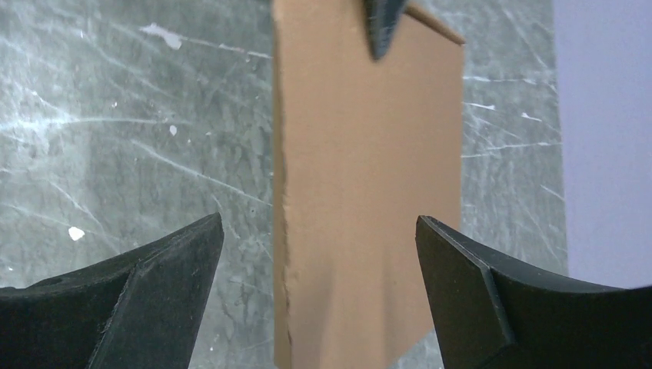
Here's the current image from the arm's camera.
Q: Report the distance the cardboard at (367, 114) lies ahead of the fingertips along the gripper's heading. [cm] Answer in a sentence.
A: Moving straight along its axis, the tool tip reaches the level of the cardboard at (367, 114) after 8 centimetres.
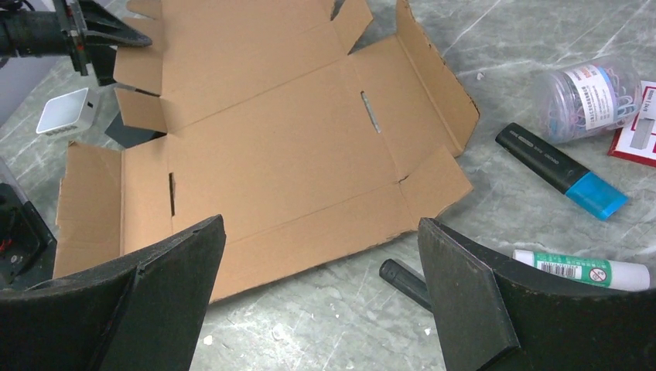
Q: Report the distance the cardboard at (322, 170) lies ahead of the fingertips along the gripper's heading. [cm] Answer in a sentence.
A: Moving straight along its axis, the tool tip reaches the level of the cardboard at (322, 170) after 16 centimetres.
